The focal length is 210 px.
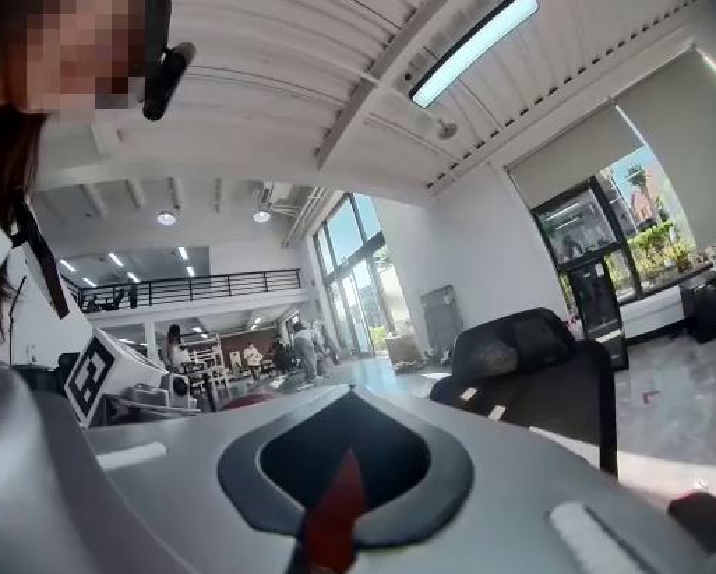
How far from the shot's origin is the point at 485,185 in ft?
8.183

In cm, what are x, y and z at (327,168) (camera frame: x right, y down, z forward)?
(-31.5, -121.9, 196.4)

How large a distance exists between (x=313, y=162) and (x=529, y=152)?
108.96 inches

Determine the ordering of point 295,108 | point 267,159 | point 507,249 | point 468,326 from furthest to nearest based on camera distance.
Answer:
point 468,326
point 507,249
point 267,159
point 295,108

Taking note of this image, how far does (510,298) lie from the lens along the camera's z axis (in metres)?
2.408

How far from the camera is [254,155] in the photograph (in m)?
1.576

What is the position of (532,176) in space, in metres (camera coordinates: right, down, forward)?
(2.339, -1.457, 2.122)

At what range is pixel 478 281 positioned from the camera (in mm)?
2755

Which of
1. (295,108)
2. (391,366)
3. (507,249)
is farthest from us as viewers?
(391,366)

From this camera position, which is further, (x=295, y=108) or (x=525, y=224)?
(x=525, y=224)

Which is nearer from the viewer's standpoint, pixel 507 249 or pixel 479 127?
pixel 479 127

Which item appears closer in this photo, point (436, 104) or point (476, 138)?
point (436, 104)

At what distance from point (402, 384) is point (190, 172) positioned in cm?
342.7

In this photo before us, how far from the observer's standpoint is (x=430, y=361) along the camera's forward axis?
3.233m

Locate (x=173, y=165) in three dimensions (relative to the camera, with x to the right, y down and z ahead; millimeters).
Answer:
(-1448, -944, 1175)

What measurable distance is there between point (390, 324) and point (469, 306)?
218.0cm

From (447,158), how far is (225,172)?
269.7cm

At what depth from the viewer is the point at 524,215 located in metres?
2.189

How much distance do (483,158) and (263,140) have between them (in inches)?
108.06

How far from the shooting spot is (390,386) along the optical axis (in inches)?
115.06

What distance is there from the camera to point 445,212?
3.029 metres

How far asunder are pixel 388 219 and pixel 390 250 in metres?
0.613

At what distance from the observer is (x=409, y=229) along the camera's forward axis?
3.624 metres
